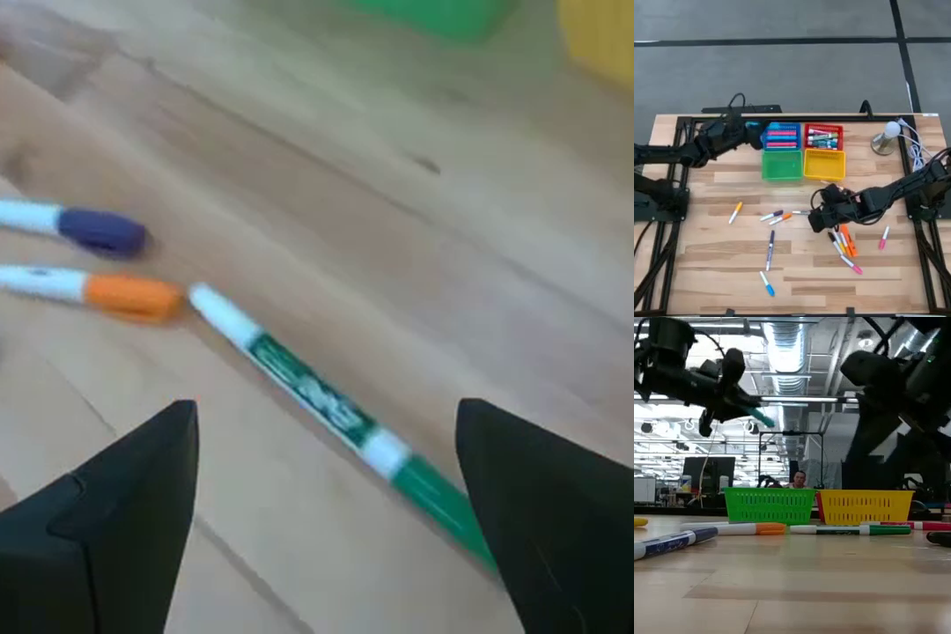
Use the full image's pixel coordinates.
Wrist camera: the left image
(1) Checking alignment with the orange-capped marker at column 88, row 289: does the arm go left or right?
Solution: left
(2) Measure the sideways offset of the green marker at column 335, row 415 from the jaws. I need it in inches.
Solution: 0.3 inches right
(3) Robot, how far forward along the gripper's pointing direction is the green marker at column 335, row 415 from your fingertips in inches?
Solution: 2.1 inches
